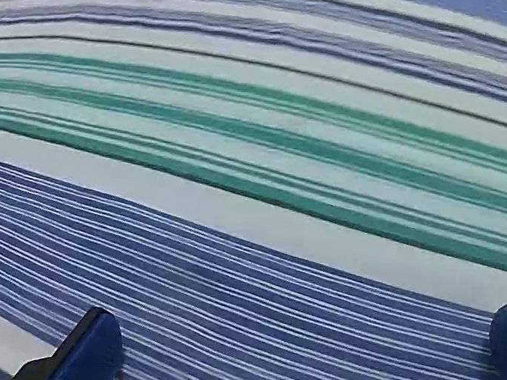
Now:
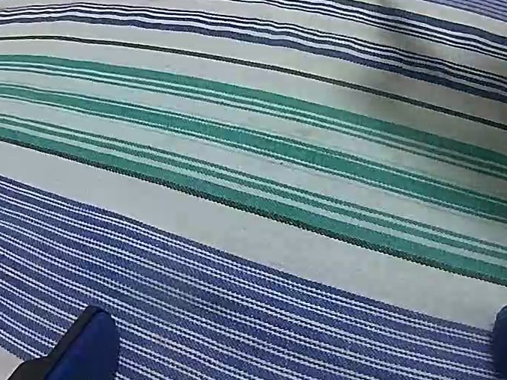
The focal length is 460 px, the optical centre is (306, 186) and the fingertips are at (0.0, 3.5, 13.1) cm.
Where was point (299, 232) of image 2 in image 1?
[289, 213]
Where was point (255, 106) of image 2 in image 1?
[250, 100]
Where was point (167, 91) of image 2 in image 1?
[167, 86]
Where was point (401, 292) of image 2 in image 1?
[386, 269]
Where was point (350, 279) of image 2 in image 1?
[337, 256]
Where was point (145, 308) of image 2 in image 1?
[147, 284]
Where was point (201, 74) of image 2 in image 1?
[199, 70]
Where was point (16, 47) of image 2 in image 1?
[24, 46]
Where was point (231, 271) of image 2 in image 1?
[225, 248]
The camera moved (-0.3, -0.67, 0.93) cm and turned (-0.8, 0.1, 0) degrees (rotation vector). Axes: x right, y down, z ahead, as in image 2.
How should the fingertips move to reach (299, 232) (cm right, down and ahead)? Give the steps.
Match in image 1: (289, 213)
Lens distortion: small
Corrected for the turn = (289, 213) rotated by (0.8, -0.1, 0) degrees = (288, 207)
Shift in y = 207 − 232 = -25 px
Pixels from centre = 207 − 186 = 21 px
Depth = (focal length × move down − pixels from centre × move ahead) ÷ shift = (460 × (-0.67) − 21 × 0.93) ÷ (-25) = (-308.2 − 19.53) ÷ (-25) = -327.73 ÷ (-25) = 13.1 cm
Right of the camera = (x − centre x) × depth ÷ focal length = (299 − 306) × 13.1 ÷ 460 = -0.2 cm
Down from the camera = (y − centre y) × depth ÷ focal length = (232 − 186) × 13.1 ÷ 460 = 1.3 cm
Offset = (right, down, depth) − fingertips = (-0.2, 1.3, 13.1) − (0.0, 3.5, 13.1) = (-0.2, -2.2, 0.0) cm
If I closed now, would that point be between the fingertips? no
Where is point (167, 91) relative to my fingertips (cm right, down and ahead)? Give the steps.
Match in image 1: (167, 86)
Lens distortion: small
Corrected for the turn = (167, 86) rotated by (0.8, -0.1, 0) degrees = (166, 79)
Shift in y = 79 − 91 = -12 px
Pixels from centre = 79 − 186 = -107 px
Depth = (focal length × move down − pixels from centre × move ahead) ÷ shift = (460 × (-0.67) − (-107) × 0.93) ÷ (-12) = (-308.2 − (-99.51)) ÷ (-12) = -208.69 ÷ (-12) = 17.4 cm
Right of the camera ≈ -5.5 cm
Down from the camera ≈ -3.8 cm
Offset = (right, down, depth) − fingertips = (-5.5, -3.8, 17.4) − (0.0, 3.5, 13.1) = (-5.5, -7.3, 4.3) cm
If I closed now, would that point be between the fingertips? no
